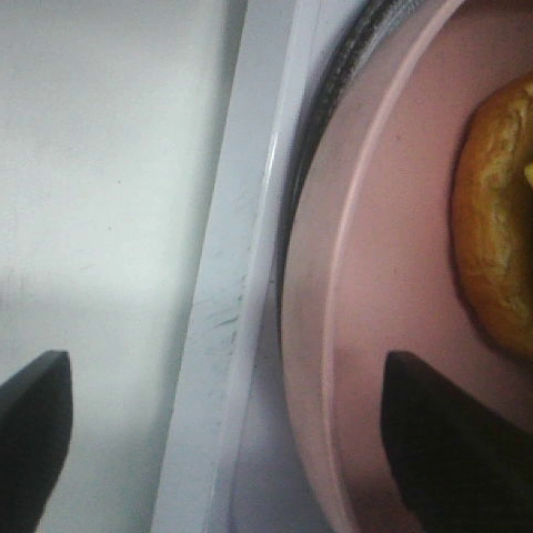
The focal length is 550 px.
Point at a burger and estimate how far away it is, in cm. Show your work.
Location: (518, 228)
Endpoints: (517, 80), (517, 354)
Size in pixels = 354 - 80 = 274 px
True size ≈ 9.0 cm
Depth = focal length · true size / size in pixels = 550 · 9.0 / 274 = 18.1 cm
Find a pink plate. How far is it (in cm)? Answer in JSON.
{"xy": [380, 289], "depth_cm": 17.3}
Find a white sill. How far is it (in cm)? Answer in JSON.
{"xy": [230, 279], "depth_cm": 16.2}
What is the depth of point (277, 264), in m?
0.158
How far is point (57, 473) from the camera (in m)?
0.108
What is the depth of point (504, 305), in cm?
17.5
